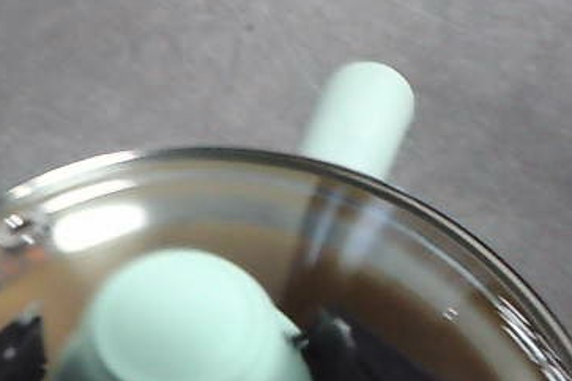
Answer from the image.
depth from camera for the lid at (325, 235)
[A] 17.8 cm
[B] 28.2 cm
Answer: [A]
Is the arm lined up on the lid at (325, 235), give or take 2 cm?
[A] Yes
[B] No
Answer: [B]
